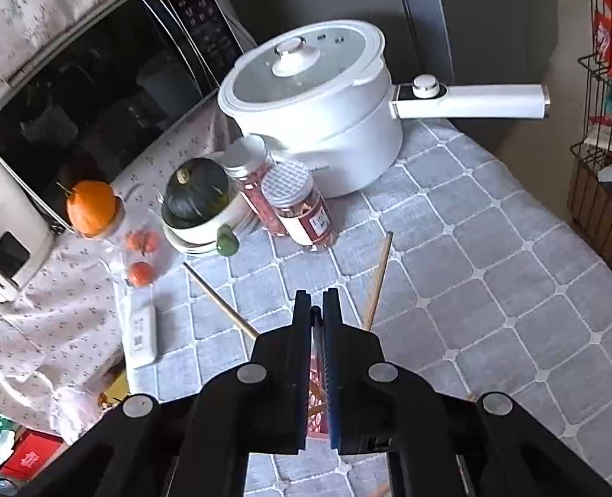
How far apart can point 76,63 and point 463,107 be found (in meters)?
0.56

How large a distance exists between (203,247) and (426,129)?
379 millimetres

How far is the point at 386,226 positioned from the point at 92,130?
1.567 ft

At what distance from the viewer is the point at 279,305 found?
18.00 inches

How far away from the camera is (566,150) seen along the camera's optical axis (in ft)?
2.42

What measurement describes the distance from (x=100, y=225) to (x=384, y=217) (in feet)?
1.30

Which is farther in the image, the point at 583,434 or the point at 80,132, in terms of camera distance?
the point at 80,132

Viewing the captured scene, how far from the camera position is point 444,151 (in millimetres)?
487

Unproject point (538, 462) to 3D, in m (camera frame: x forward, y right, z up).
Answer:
(0.053, 0.046, -0.045)

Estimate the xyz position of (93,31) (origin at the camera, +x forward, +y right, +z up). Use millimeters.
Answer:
(409, -328, 317)

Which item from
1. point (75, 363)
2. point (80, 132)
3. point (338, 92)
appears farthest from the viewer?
point (75, 363)

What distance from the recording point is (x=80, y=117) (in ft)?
1.54

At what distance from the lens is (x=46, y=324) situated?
0.60 meters

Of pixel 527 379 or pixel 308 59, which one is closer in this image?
pixel 527 379

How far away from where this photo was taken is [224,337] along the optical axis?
1.500 ft

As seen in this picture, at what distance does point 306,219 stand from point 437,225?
0.535ft

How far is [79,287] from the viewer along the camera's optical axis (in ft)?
2.07

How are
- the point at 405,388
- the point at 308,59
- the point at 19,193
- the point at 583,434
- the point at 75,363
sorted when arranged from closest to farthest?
the point at 405,388 < the point at 583,434 < the point at 308,59 < the point at 19,193 < the point at 75,363

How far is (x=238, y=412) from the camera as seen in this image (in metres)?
0.07

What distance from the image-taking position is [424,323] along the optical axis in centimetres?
37.6

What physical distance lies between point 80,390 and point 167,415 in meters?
0.77

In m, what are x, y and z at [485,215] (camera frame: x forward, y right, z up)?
(0.410, 0.221, 0.038)

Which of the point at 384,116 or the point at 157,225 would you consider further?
the point at 157,225
